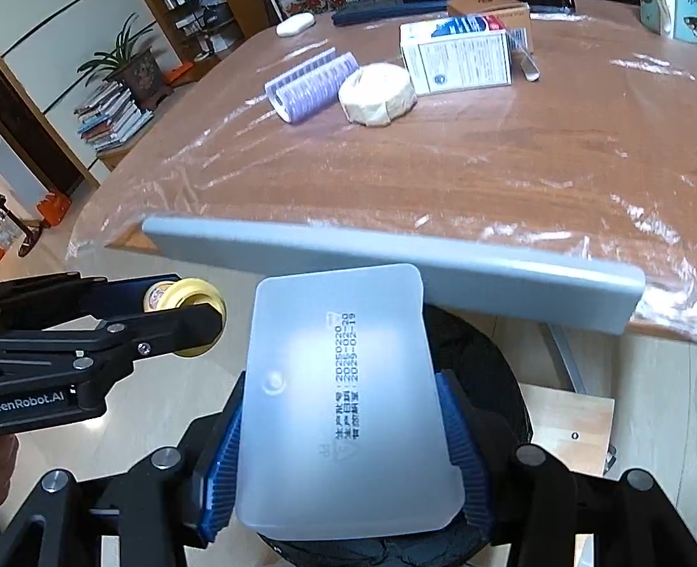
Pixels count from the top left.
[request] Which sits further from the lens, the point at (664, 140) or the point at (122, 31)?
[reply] the point at (122, 31)
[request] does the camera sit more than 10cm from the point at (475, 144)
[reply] yes
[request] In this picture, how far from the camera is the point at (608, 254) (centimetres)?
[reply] 15cm
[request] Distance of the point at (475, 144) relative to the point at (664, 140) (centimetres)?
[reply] 13cm
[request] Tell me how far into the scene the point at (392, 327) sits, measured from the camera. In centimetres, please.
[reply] 11cm
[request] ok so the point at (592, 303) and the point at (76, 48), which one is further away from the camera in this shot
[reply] the point at (76, 48)
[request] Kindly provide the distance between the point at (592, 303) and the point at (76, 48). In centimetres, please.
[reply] 203cm
